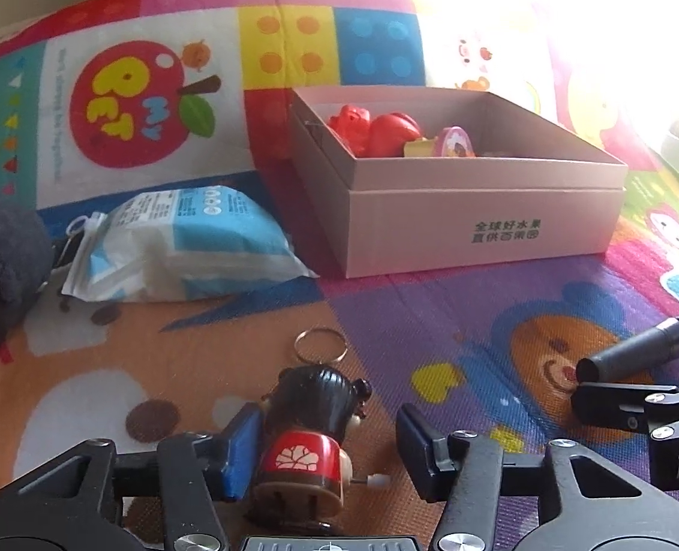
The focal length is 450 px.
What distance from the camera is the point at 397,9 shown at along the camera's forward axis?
0.44m

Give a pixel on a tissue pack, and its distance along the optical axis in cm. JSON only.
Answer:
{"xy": [183, 241], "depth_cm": 20.1}

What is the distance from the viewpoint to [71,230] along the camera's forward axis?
250mm

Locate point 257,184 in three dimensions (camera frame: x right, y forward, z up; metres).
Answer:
(-0.066, 0.353, 0.074)

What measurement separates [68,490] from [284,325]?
0.475ft

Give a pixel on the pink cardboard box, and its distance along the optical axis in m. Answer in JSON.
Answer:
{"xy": [477, 223], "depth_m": 0.242}

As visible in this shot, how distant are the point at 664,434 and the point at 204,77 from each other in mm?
427

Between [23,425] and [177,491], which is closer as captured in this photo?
[177,491]

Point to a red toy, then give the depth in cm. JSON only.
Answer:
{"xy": [369, 130], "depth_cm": 35.3}

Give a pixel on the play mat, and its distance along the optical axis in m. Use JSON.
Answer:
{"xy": [447, 331], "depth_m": 0.213}

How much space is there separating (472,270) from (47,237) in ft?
0.82

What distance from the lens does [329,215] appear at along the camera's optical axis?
0.27m

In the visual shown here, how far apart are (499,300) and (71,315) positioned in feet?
0.77

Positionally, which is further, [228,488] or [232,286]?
[232,286]

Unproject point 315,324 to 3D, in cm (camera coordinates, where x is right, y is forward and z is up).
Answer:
(-1.2, 21.4, -2.3)

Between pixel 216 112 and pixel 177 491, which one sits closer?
pixel 177 491

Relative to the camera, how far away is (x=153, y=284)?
0.699 feet

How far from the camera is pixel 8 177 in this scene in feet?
1.03

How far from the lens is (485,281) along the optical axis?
25.1 cm

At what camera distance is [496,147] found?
1.324 ft

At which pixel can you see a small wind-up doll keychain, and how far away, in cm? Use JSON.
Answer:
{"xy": [312, 439], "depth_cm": 11.3}

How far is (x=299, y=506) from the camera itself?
0.344 ft
